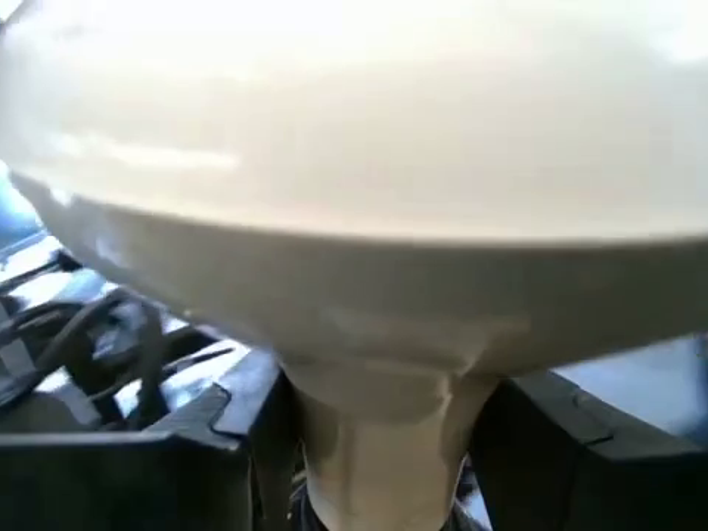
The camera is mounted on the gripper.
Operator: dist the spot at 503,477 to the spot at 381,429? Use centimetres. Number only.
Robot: 2.0
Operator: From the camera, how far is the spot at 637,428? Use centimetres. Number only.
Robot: 6.5
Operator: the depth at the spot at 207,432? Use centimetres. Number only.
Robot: 6.0
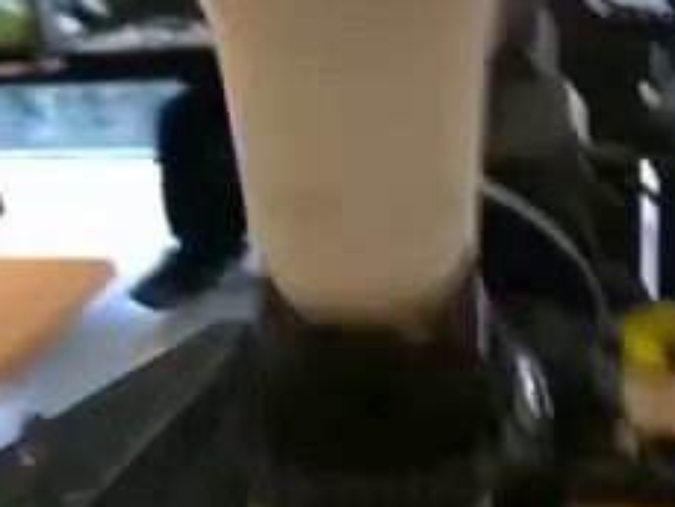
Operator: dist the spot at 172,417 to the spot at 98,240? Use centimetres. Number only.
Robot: 261.4
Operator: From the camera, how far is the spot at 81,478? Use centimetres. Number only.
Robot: 7.1
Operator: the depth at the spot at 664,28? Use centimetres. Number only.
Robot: 83.3
